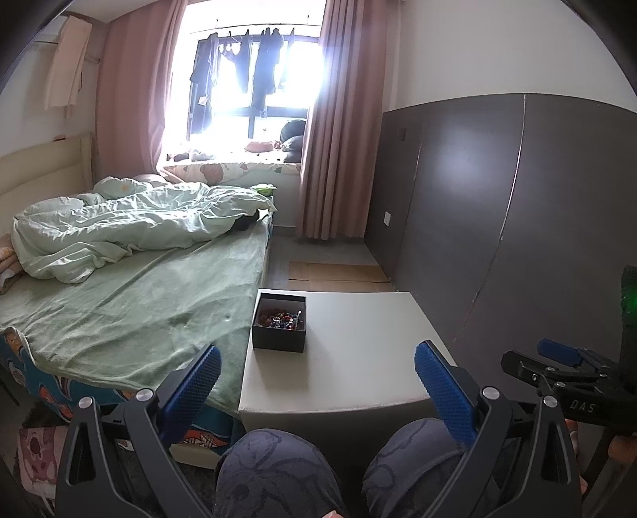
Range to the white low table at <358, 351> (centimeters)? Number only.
49.4
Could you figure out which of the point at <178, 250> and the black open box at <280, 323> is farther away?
point at <178, 250>
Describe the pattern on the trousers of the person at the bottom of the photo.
Dark curving lines on grey fabric
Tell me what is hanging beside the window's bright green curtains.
The curtains by the window are pink, not bright green, and dark clothes are hanging between them.
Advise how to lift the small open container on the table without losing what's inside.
Keep it level and grip its sides
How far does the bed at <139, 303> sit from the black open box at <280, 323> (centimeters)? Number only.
39.1
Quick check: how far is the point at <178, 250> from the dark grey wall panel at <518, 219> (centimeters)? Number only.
120.2
